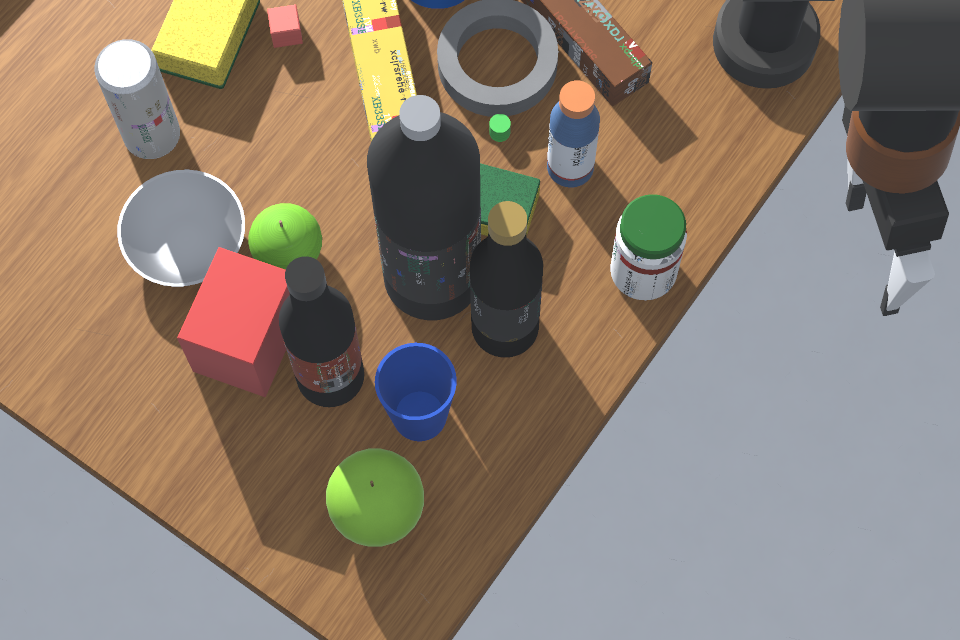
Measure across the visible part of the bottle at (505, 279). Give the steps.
True size ≈ 5.8 cm
Edge pixels: (470, 279), (542, 279)
Size in the image = 542 − 470 = 72 px
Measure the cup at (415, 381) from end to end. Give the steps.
True size ≈ 8.0 cm
Edge pixels: (396, 348), (442, 428)
Size in the image = √((442 − 396)² + (428 − 348)²) = 92 px
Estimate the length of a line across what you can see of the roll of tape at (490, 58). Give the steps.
True size ≈ 11.1 cm
Edge pixels: (437, 58), (557, 58)
Size in the image = 557 − 437 = 120 px
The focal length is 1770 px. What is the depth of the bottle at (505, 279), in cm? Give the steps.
Distance = focal length × true size ÷ size in the image = 1770 × 5.8 ÷ 72 = 142.6 cm
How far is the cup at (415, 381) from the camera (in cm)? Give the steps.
Distance = focal length × true size ÷ size in the image = 1770 × 8.0 ÷ 92 = 153.9 cm
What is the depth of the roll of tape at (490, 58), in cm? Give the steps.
Distance = focal length × true size ÷ size in the image = 1770 × 11.1 ÷ 120 = 163.7 cm
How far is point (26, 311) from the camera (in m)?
1.576
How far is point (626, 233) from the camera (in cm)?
148.4
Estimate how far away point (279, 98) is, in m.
1.651
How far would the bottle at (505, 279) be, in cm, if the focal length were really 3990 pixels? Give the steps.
Distance = focal length × true size ÷ size in the image = 3990 × 5.8 ÷ 72 = 321.4 cm
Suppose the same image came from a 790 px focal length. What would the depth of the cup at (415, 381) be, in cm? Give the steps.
Distance = focal length × true size ÷ size in the image = 790 × 8.0 ÷ 92 = 68.7 cm
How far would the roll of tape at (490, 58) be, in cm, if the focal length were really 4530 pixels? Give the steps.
Distance = focal length × true size ÷ size in the image = 4530 × 11.1 ÷ 120 = 419.0 cm
